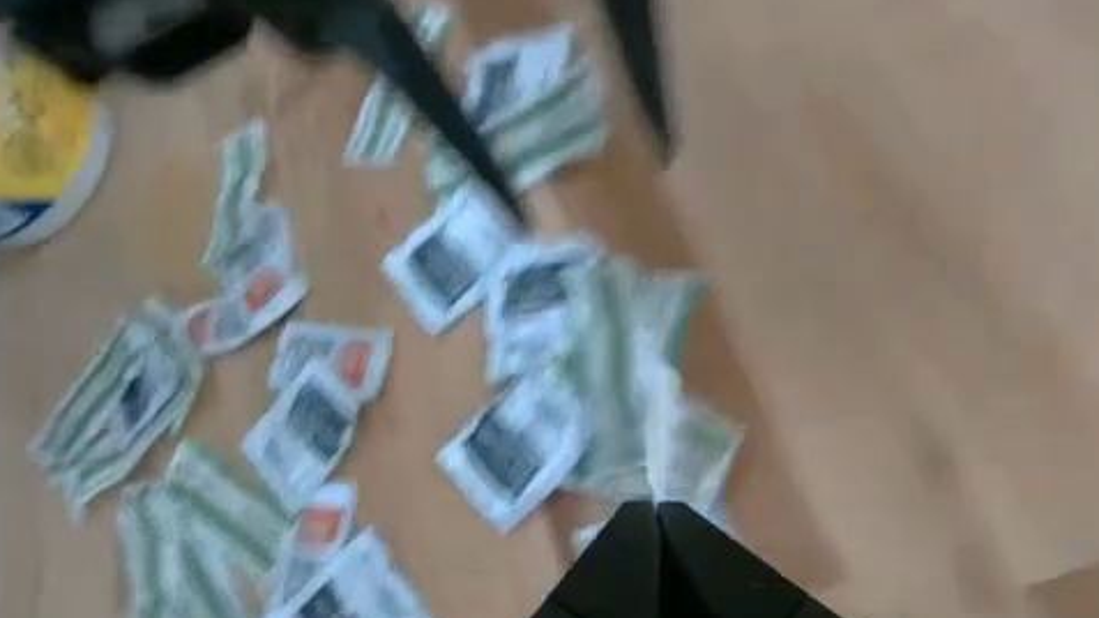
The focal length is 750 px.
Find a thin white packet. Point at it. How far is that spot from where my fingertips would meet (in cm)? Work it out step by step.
Where the fingertips would meet: at (665, 531), depth ≈ 10.9 cm
Thin white packet: at (510, 457), depth ≈ 27.9 cm
Forward = object depth − fingertip depth = 27.9 − 10.9 = 17.0 cm
Right of the fingertips ≈ -4.1 cm
Down from the fingertips ≈ 0.2 cm
Total distance = √(forward² + right² + down²) = √(17.0² + (-4.1)² + 0.2²) = 17.5 cm
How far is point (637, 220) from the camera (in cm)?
29.2
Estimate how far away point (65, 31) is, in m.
0.163
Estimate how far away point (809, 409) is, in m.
0.246
